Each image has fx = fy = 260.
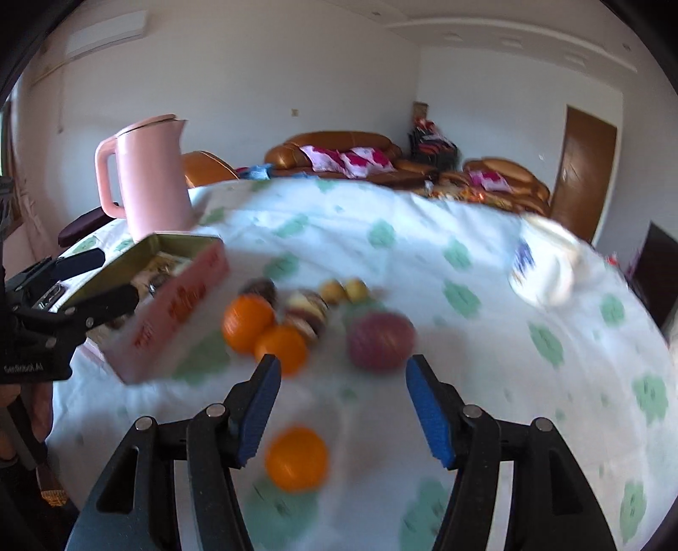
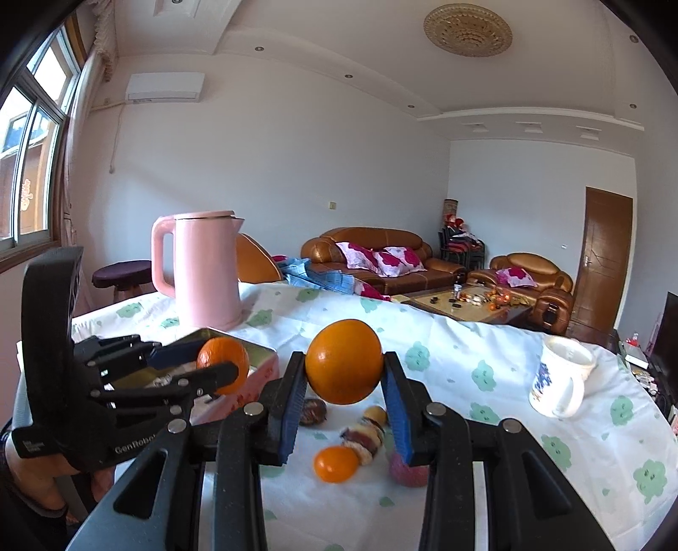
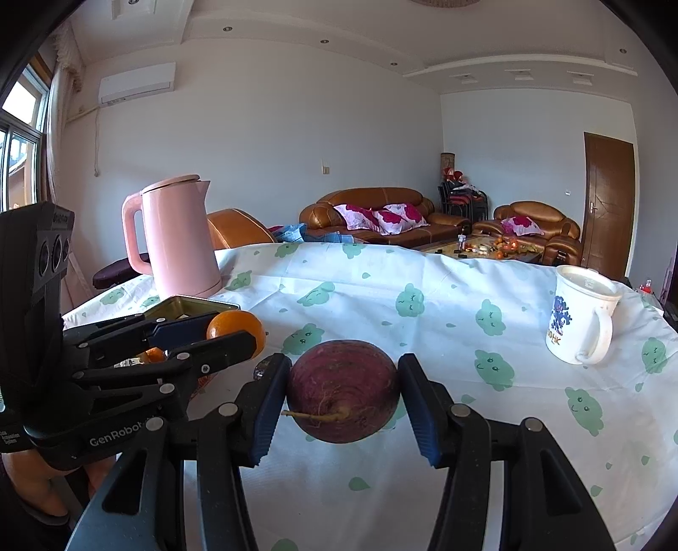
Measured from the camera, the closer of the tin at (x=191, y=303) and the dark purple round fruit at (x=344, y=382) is the dark purple round fruit.
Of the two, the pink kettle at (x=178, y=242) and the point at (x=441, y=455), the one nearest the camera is the point at (x=441, y=455).
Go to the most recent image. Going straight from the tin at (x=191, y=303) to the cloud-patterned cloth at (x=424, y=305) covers 0.341 m.
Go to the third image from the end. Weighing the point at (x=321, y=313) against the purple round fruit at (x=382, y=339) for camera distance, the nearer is the purple round fruit at (x=382, y=339).
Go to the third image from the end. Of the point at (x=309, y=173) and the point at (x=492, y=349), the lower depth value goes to the point at (x=492, y=349).
